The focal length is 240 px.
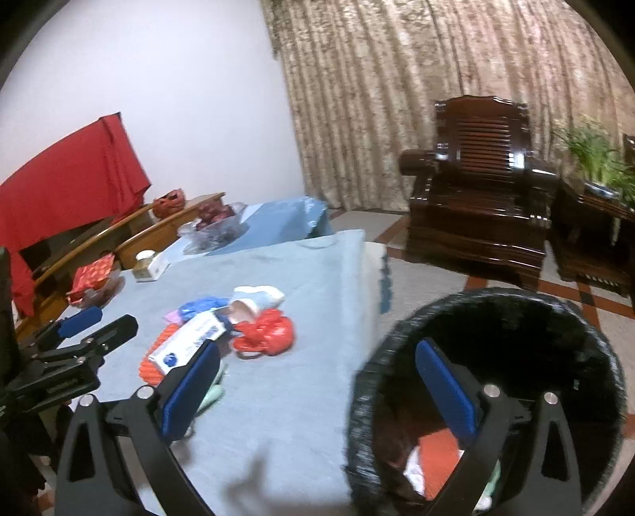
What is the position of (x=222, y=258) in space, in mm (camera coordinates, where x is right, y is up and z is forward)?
(-247, 31, 596)

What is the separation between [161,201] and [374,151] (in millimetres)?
1794

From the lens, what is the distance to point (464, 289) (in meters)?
1.043

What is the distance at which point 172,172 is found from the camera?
1.530 m

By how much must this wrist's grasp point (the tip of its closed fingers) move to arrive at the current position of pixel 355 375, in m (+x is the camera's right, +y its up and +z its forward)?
(0.038, -0.071, 0.101)

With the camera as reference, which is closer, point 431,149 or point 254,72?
point 431,149

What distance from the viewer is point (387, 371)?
22.2 cm

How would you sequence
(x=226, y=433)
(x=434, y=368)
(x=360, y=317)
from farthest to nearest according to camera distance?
(x=360, y=317), (x=226, y=433), (x=434, y=368)

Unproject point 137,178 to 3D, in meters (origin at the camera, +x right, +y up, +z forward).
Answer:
(-1.093, 0.555, 1.105)

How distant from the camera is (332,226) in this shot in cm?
215.3

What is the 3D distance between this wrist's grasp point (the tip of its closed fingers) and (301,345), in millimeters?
196

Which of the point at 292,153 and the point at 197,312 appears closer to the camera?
the point at 197,312

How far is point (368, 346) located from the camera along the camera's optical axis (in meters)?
0.283

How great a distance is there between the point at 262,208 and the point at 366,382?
0.975 meters

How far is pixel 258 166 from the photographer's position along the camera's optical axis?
7.066ft

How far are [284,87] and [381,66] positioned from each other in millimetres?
1147

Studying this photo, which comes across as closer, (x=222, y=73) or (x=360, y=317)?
(x=360, y=317)

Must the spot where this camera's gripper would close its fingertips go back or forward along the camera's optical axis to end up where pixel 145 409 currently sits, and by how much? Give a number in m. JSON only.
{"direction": "back", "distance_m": 0.077}

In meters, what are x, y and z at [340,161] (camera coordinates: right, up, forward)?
(0.223, 1.082, 2.251)

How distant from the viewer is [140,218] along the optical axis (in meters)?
1.252

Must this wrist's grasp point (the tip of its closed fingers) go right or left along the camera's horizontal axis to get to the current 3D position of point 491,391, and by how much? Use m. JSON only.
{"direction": "right", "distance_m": 0.059}

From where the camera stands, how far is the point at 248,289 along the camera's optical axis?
1.298ft

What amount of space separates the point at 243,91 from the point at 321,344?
245.1 centimetres

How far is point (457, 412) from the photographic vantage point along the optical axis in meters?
0.064

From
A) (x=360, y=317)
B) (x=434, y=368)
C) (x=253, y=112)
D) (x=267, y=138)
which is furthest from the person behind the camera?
(x=267, y=138)

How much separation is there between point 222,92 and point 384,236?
191.2 cm

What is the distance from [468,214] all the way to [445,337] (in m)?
0.977
